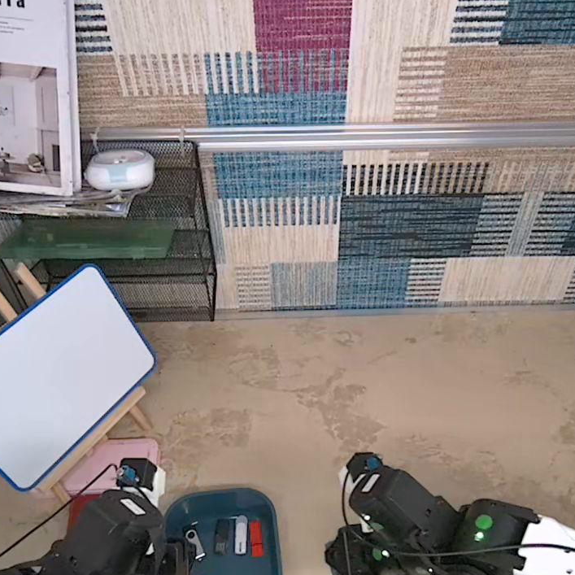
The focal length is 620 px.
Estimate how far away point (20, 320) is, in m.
0.855
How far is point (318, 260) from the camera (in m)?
1.186
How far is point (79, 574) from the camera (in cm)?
49.2
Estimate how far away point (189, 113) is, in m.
0.944
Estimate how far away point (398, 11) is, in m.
0.835
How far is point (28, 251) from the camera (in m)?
0.933
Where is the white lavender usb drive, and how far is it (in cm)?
(241, 527), 93.9 cm
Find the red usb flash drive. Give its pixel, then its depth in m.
(259, 549), 0.911 m
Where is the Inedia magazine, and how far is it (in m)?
(2, 35), 0.775 m
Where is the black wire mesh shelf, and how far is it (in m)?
(158, 263), 1.171 m
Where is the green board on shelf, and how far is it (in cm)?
(34, 237), 101.2 cm
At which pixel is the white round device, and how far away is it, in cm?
(115, 168), 90.2 cm
